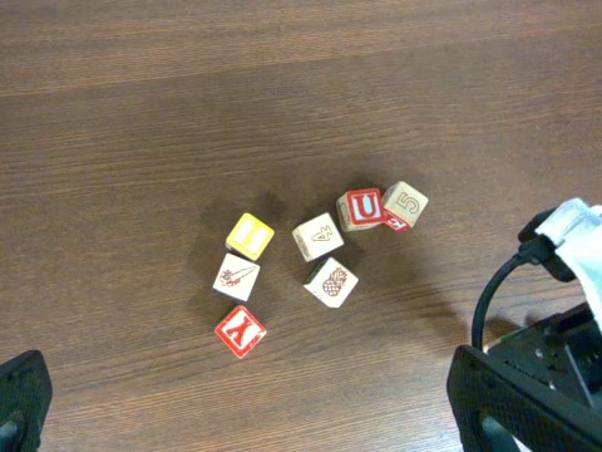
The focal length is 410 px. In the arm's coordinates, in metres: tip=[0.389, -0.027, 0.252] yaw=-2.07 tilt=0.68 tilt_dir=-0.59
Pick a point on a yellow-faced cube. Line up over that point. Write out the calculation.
Yellow-faced cube: pixel (252, 232)
Where the gripper would land: (229, 334)
Error right in the image ≈ 0.018 m
Error up in the image ≈ 0.082 m
Image right, in the arm's axes = (cos(yaw), sin(yaw)) = (cos(-2.07), sin(-2.07)) = (-0.479, -0.878)
Image up, in the arm's axes = (-sin(yaw), cos(yaw)) = (0.878, -0.479)
Move = error right × image right + error up × image up = 0.018 × (-0.479, -0.878) + 0.082 × (0.878, -0.479) = (0.063, -0.055) m
New position = tip + move = (0.389, -0.027) + (0.063, -0.055) = (0.452, -0.082) m
Distance to move = √(0.063² + (-0.055)²) = 0.084 m
Lined up before moving (within 0.02 m)? 0.084 ≥ 0.02, so no
